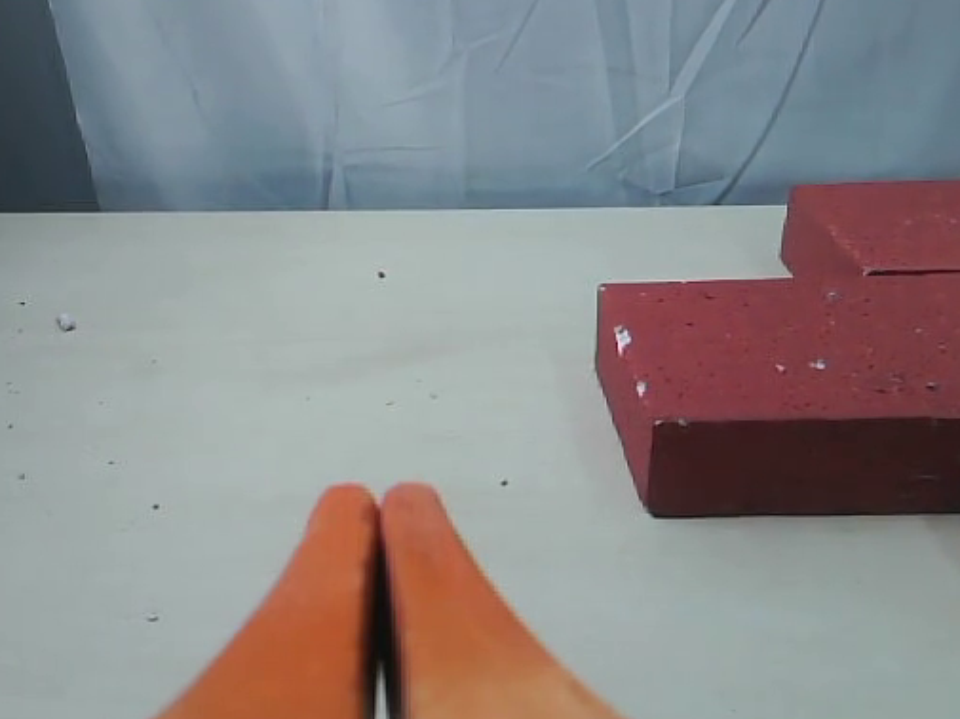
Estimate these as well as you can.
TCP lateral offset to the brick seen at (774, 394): right: 6.5 inches
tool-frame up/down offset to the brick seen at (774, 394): down: 3.8 inches
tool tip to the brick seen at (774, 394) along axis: 9.7 inches
